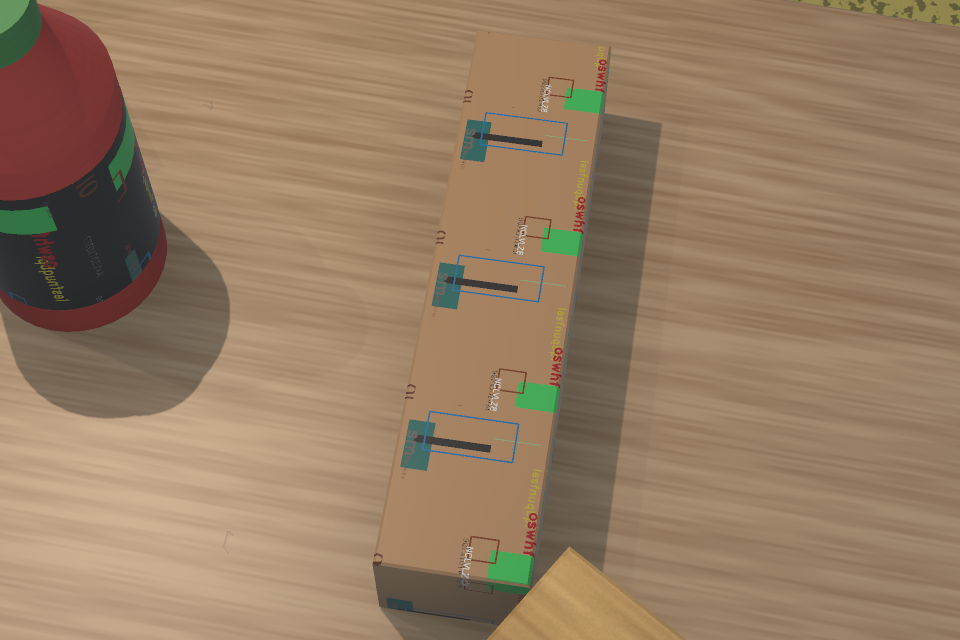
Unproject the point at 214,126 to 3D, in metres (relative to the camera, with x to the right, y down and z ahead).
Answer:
(-0.091, -0.067, 0.604)

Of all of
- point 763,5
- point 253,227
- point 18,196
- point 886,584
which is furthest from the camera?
point 763,5

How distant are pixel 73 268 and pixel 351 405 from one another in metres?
0.096

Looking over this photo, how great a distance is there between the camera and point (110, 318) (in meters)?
0.566

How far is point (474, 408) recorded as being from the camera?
0.512 m

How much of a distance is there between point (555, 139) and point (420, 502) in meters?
0.130

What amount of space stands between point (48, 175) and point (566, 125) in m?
0.164

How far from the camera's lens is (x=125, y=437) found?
550 mm

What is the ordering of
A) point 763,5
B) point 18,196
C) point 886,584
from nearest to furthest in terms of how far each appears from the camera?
point 18,196 → point 886,584 → point 763,5

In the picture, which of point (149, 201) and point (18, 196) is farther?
point (149, 201)

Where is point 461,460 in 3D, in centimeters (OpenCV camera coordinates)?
(-0.5, 4.0, 50.4)

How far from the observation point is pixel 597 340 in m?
0.566

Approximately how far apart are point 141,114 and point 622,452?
20.6 cm

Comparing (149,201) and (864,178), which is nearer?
(149,201)

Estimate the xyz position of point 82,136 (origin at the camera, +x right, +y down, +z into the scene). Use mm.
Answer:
(-111, -51, 488)

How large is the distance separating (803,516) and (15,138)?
0.258 meters

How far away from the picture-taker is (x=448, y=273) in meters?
0.533

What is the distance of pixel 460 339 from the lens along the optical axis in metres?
0.522

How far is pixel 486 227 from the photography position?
54.0cm

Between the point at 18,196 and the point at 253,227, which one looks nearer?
the point at 18,196

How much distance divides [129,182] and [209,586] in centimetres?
12.4

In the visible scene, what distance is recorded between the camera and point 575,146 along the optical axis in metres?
0.554

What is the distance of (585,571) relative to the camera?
0.482 meters
